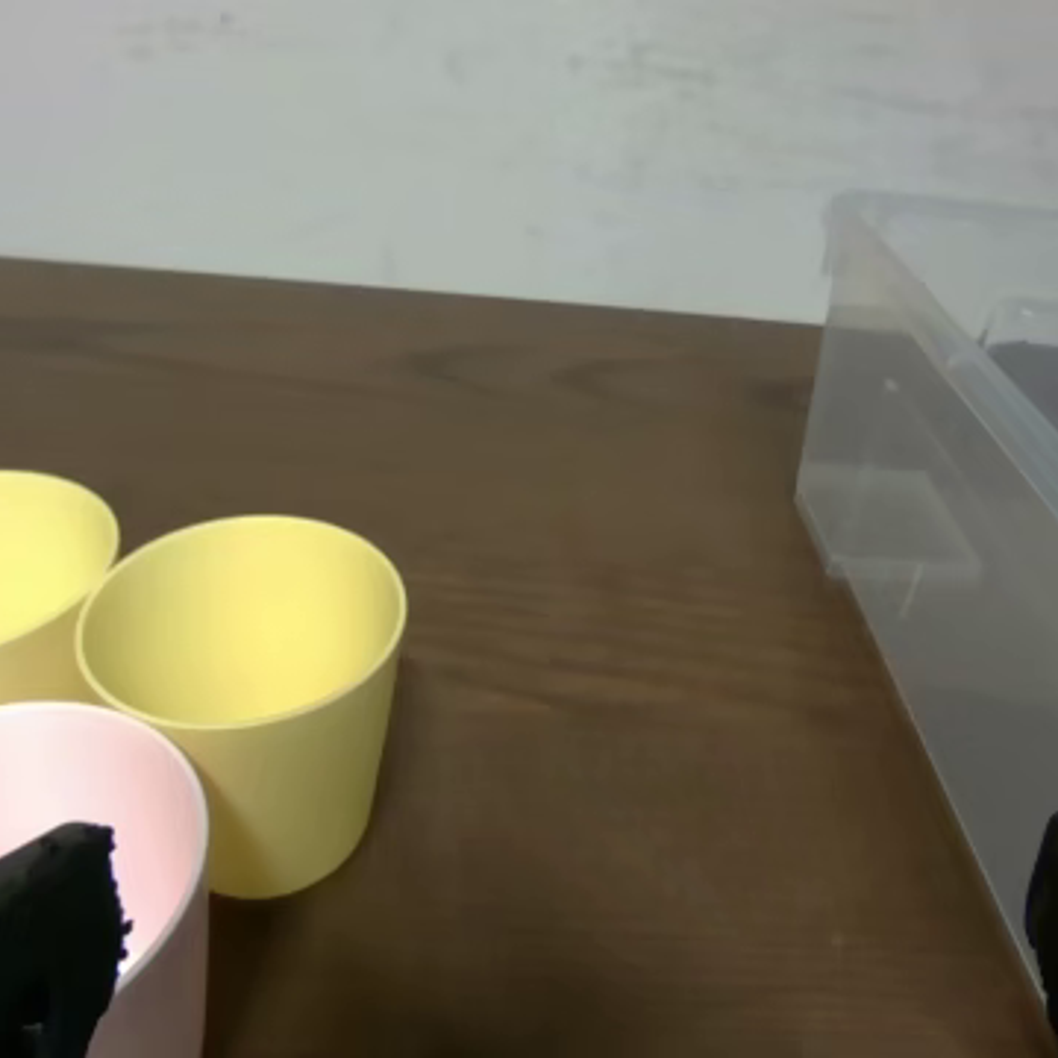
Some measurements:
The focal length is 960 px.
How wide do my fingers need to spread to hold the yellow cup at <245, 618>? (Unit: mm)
Roughly 63 mm.
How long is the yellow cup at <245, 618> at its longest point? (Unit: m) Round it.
Roughly 0.10 m.
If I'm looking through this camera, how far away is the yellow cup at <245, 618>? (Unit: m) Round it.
Roughly 0.27 m.
